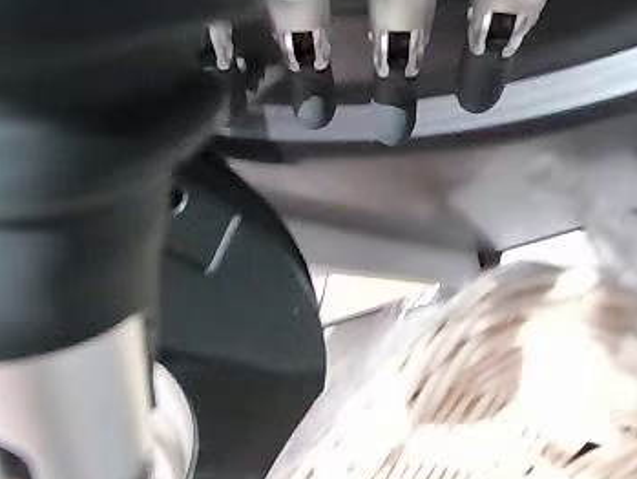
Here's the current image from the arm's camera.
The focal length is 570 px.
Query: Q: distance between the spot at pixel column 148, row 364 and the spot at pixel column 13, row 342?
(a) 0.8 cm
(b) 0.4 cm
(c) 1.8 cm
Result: c
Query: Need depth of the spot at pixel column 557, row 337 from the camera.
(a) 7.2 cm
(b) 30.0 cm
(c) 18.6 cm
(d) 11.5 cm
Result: c
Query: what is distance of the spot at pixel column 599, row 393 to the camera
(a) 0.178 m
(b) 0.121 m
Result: a
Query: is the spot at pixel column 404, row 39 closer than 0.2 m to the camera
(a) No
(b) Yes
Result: b
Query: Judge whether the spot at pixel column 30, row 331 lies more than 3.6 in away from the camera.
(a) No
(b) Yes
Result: a
